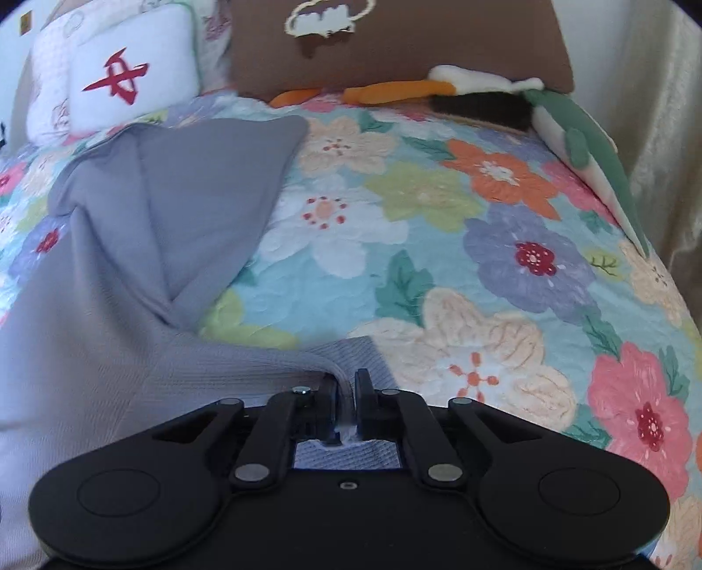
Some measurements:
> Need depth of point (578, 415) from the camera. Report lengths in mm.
Maybe 190 mm.
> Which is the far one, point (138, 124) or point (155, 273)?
Point (138, 124) is further.
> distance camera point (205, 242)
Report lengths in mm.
Roughly 275 mm.
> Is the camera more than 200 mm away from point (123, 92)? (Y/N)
Y.
